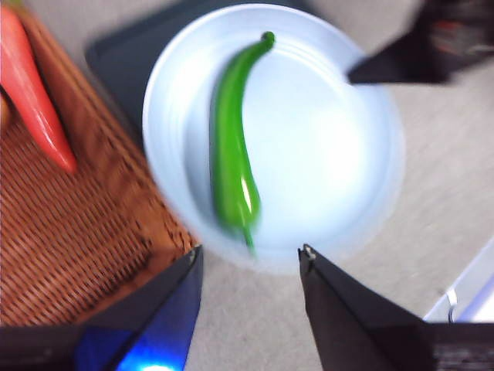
Are my finger tips less than 0.5 meters off from the woven wicker basket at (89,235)? (yes/no)
Answer:
yes
left or right to line up w/ the glossy dark-green pepper?
Answer:
left
What's the distance to the glossy dark-green pepper from the camera position? No need to be exact.
Answer:
roughly 0.24 meters
